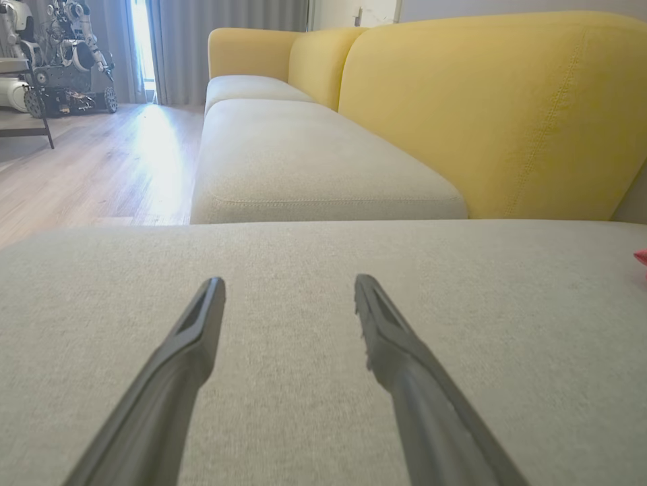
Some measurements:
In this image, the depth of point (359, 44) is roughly 1.37m.
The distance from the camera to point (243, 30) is 2.50m.
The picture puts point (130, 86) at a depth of 3.09m.
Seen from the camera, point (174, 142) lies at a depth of 2.11m.
